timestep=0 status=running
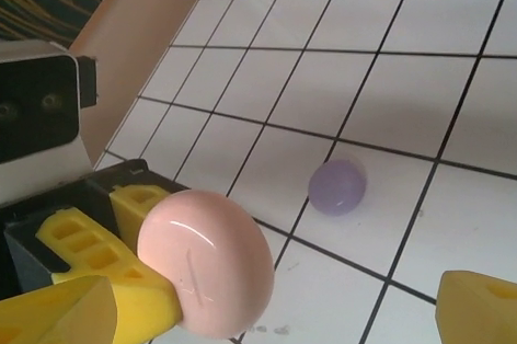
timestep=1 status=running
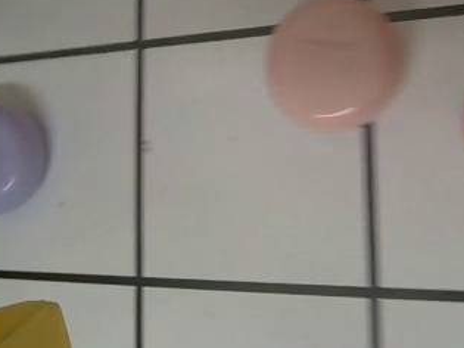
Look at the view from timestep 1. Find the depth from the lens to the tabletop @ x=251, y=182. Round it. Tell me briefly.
0.23 m, roughly.
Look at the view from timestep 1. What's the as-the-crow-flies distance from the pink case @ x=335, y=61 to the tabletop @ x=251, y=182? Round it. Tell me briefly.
Around 0.06 m.
